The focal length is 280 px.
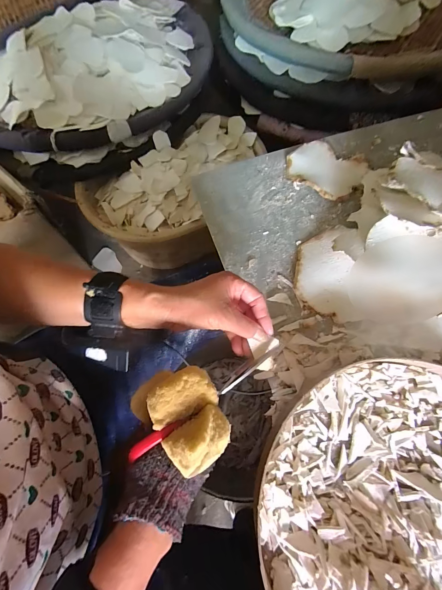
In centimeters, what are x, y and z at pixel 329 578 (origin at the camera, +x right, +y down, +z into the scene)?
(9.9, 25.9, 25.9)

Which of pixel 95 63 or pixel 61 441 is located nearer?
pixel 61 441

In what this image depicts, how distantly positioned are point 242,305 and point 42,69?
3.394 feet

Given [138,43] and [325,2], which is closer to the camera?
[325,2]

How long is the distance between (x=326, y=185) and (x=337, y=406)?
343 millimetres

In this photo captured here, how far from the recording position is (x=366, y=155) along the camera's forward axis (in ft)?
1.586

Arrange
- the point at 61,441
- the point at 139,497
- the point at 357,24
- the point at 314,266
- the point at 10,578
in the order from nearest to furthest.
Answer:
1. the point at 10,578
2. the point at 139,497
3. the point at 61,441
4. the point at 314,266
5. the point at 357,24

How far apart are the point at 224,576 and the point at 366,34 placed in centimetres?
120.3

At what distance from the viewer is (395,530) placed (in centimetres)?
27.8

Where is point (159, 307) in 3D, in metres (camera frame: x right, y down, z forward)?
(-0.061, 0.013, 0.280)

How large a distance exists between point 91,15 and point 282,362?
1.215m

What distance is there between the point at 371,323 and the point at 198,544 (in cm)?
39.4

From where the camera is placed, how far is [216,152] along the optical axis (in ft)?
2.952

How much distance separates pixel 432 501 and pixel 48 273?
0.445m

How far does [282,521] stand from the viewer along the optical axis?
28.4cm

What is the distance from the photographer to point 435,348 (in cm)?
34.5

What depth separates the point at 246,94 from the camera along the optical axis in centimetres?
97.7

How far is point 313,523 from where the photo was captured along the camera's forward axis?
0.934 ft

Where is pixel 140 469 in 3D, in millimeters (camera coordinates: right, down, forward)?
(-66, 144, 233)

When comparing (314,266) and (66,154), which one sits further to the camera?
(66,154)

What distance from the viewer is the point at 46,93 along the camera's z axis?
33.29 inches

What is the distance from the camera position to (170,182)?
834mm

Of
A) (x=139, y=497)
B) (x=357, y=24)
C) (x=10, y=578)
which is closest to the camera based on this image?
(x=10, y=578)
